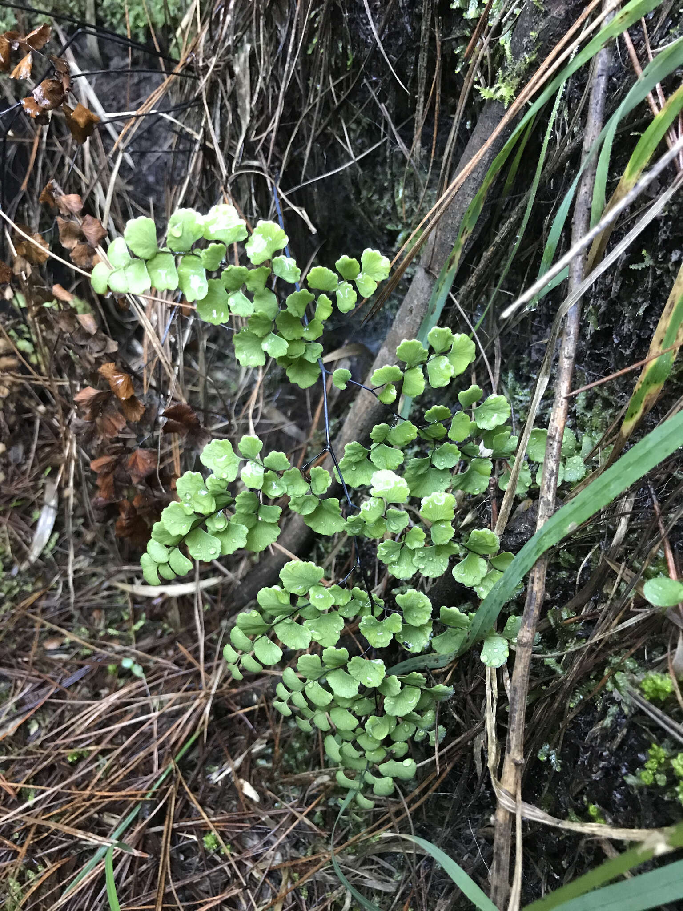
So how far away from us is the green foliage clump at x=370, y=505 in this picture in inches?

7.9 inches

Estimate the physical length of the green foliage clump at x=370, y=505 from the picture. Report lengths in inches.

7.9 inches

